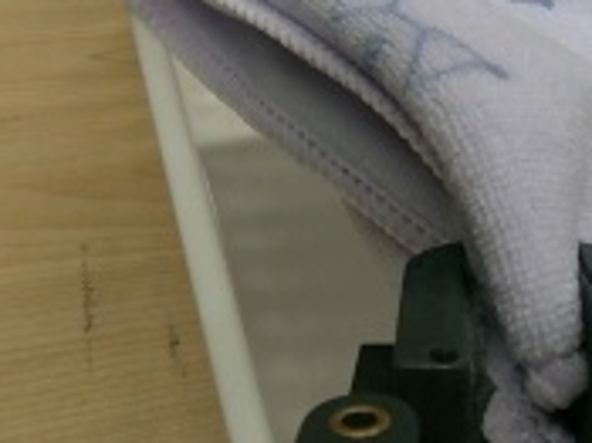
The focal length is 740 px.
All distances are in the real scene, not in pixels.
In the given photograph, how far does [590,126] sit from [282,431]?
0.374 feet

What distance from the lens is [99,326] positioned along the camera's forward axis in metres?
0.211

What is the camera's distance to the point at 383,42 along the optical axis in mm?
97

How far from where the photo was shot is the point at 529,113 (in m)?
0.098

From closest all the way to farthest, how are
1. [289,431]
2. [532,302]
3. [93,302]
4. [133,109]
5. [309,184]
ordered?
[532,302] → [289,431] → [93,302] → [309,184] → [133,109]

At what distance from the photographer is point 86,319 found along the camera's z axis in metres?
0.212

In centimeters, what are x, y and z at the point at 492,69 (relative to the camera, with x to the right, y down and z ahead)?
(2.7, -2.1, 9.8)

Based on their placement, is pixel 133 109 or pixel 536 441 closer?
pixel 536 441

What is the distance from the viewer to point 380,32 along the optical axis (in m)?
0.097

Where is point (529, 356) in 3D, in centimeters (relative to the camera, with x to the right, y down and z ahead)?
(2.9, 1.7, 8.7)

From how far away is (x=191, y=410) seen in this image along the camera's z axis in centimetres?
19.5

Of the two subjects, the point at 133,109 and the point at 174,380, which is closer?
the point at 174,380

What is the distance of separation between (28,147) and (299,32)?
0.543ft

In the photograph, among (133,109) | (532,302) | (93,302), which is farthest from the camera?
(133,109)

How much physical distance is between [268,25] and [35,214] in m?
0.148

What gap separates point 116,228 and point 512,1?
0.134m

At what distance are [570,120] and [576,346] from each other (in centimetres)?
3.7

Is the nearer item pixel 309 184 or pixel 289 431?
pixel 289 431

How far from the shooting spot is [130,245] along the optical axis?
8.96 inches

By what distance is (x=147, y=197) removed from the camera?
238 millimetres

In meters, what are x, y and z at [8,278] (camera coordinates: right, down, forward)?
(-0.077, 0.016, 0.221)

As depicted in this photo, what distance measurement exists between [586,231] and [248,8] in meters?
0.061

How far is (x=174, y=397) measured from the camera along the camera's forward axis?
0.198 metres
